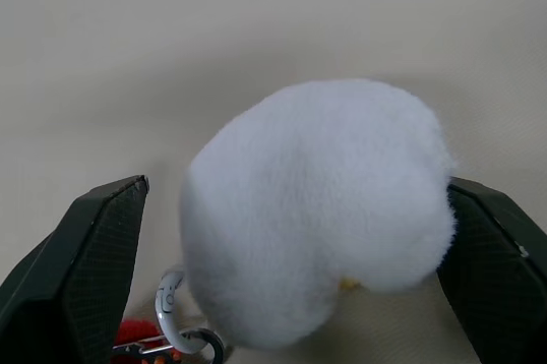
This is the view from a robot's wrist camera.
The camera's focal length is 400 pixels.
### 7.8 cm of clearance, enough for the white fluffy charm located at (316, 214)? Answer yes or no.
yes

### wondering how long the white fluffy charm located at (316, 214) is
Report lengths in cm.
6.2 cm

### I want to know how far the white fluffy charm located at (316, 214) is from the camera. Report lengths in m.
0.072 m

